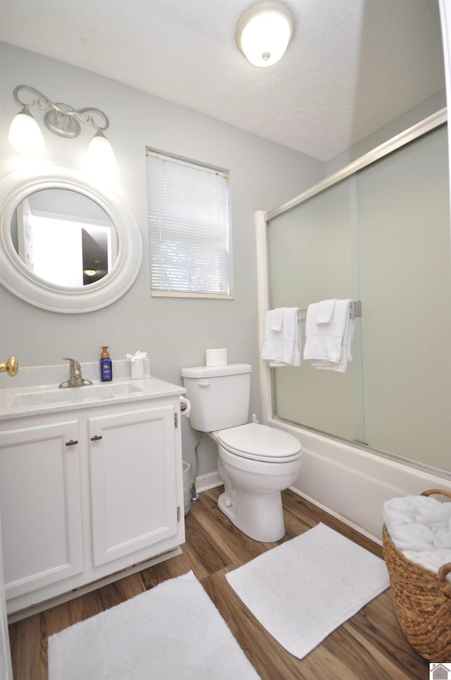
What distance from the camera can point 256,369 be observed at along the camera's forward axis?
7.27ft

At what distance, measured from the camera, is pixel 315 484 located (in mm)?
1786

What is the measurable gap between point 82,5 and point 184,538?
7.98 ft

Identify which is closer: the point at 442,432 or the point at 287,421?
the point at 442,432

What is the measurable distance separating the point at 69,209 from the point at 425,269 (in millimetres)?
1855

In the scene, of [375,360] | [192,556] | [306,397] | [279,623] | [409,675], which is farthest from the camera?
[306,397]

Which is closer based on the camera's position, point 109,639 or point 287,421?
point 109,639

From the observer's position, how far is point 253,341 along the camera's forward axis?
2205 mm

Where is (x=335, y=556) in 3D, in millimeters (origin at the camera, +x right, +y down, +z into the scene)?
(497, 980, 1355)

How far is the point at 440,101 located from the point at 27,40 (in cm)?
229

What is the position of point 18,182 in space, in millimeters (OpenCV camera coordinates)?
(-1000, -761, 1443)

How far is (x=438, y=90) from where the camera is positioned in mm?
1790

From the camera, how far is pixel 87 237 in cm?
162

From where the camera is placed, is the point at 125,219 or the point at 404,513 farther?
the point at 125,219

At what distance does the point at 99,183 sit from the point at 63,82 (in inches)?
20.7

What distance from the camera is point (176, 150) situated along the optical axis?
1899 mm

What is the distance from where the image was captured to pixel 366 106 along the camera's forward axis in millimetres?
1945

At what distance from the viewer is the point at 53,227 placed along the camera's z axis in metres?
1.55

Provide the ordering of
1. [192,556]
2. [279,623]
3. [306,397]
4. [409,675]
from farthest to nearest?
1. [306,397]
2. [192,556]
3. [279,623]
4. [409,675]

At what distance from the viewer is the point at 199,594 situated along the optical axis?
1179mm

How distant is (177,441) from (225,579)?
23.4 inches

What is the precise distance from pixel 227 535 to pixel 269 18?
2469 millimetres

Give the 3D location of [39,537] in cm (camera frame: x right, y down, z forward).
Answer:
(-67, 70, 107)
